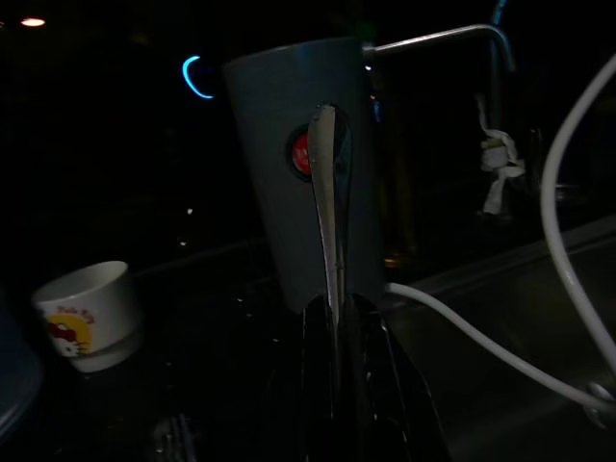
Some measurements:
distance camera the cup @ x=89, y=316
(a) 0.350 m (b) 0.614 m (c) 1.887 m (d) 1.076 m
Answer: a
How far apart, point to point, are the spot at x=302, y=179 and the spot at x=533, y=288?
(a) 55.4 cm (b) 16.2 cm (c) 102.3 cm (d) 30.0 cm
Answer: d
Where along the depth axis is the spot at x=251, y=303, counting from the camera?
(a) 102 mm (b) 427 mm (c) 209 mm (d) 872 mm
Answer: b
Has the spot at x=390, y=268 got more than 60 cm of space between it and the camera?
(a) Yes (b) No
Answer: b
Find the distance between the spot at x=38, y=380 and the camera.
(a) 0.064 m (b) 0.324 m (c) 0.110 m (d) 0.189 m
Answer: b
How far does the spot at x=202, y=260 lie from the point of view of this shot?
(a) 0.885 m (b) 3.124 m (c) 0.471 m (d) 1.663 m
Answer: c
